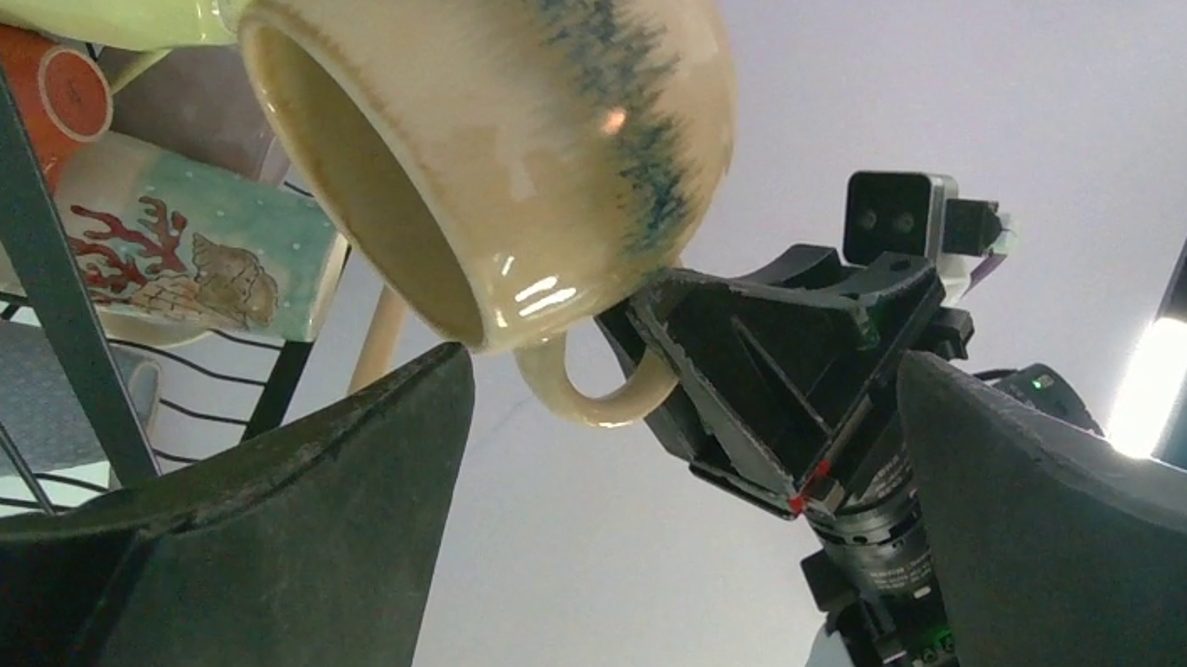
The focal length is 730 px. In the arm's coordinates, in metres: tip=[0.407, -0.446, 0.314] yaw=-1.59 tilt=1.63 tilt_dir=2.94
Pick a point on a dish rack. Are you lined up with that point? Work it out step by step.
Dish rack: at (12, 186)
Going straight down, the gripper lands at: (504, 346)
Gap right in the image ≈ -0.038 m
Gap up in the image ≈ -0.041 m (as if seen from straight overhead; perspective puts the point's pixel above the landing spot)
Image right, in the arm's axes = (cos(yaw), sin(yaw)) = (cos(-1.59), sin(-1.59)) = (-0.019, -1.000)
Image up, in the arm's axes = (-sin(yaw), cos(yaw)) = (1.000, -0.019)
Move = gap right × image right + gap up × image up = -0.038 × (-0.019, -1.000) + (-0.041) × (1.000, -0.019) = (-0.040, 0.039) m
Target = tip + move = (0.407, -0.446) + (-0.040, 0.039) = (0.367, -0.407) m
Distance to move = √((-0.040)² + 0.039²) = 0.056 m
Lined up (within 0.02 m)? 0.056 ≥ 0.02, so no
